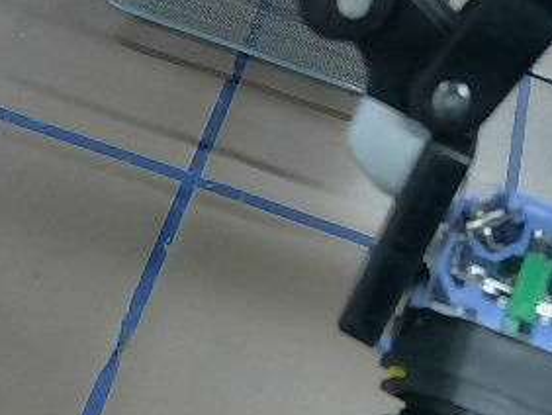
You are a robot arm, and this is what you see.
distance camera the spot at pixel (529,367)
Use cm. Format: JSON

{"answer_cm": 14}

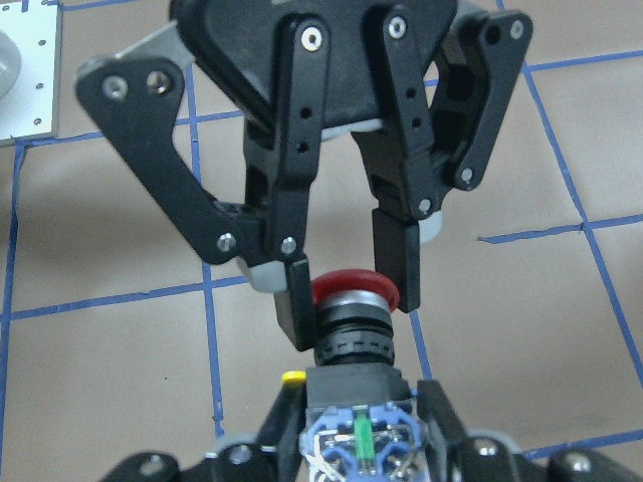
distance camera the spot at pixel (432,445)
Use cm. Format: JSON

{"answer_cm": 13}

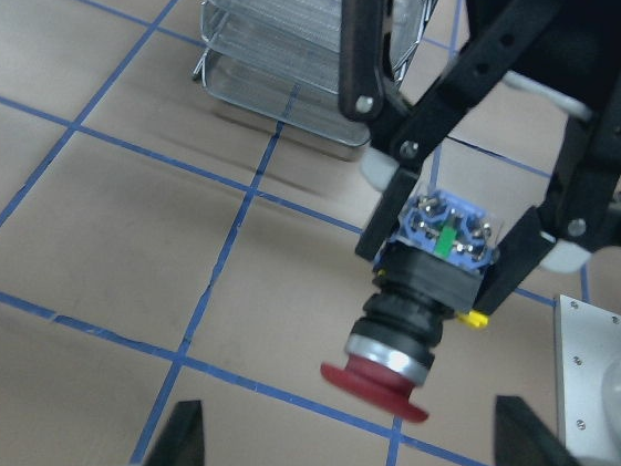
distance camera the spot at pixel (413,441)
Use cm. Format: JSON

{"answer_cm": 54}

